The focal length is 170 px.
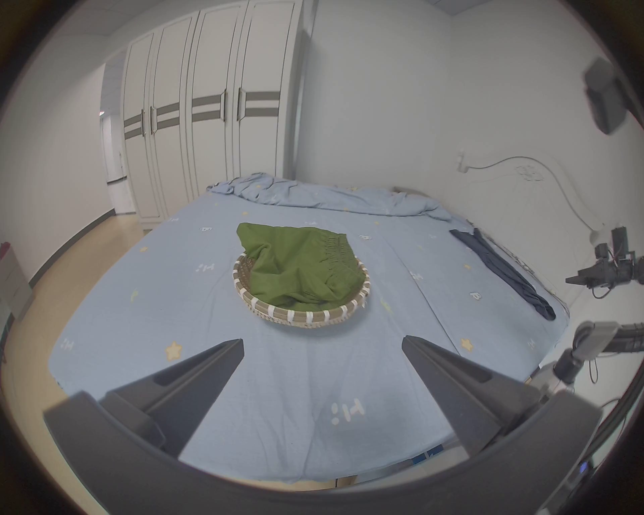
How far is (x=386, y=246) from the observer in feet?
2.04

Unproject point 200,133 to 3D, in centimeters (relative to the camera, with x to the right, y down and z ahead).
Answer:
(-91.8, -94.1, 96.2)

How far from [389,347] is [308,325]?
0.17 m

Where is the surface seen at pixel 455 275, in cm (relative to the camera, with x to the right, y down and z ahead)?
(48.2, 6.6, 52.6)

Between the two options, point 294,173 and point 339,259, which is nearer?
point 339,259

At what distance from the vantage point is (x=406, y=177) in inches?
71.59

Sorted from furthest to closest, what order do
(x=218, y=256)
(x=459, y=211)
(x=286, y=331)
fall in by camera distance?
(x=459, y=211), (x=218, y=256), (x=286, y=331)

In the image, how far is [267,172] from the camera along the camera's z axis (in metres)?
1.23

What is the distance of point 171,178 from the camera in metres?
1.11

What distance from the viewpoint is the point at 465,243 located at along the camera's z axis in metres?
0.78

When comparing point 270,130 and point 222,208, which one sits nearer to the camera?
point 222,208

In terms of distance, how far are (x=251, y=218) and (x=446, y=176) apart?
5.998ft

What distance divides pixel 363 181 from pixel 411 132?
79.2 cm

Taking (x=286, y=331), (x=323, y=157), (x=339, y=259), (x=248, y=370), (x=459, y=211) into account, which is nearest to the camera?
(x=248, y=370)

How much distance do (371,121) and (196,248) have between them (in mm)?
1899

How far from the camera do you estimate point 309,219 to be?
729 mm

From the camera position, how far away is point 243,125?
0.99 metres

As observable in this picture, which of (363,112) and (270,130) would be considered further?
(363,112)

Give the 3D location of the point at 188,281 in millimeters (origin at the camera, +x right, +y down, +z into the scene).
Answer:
(-328, 58, 359)

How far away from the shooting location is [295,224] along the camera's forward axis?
0.68 m

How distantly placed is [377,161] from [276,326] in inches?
76.61

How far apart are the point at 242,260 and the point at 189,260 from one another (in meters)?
0.24

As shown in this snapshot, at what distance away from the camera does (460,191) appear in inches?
49.32
